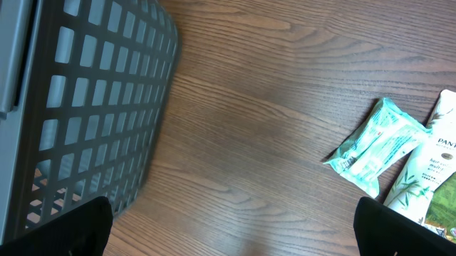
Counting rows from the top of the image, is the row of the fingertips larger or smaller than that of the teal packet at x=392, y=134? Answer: The row number is larger for the fingertips.
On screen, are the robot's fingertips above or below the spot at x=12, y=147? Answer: The robot's fingertips appear below the spot at x=12, y=147 in the picture.
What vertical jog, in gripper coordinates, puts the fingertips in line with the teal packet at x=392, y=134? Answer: For the arm to point straight at the teal packet at x=392, y=134, its up/down shift in the gripper frame is 2.7 inches down.
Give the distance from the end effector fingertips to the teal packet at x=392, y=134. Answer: 11.9 inches from the fingertips.
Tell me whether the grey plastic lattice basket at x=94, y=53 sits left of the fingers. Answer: Yes
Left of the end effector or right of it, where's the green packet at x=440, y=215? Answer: For the green packet at x=440, y=215, it's right.
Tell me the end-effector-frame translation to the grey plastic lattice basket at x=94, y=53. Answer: Move 4.6 inches to the left, 1.7 inches up and 5.3 inches forward.
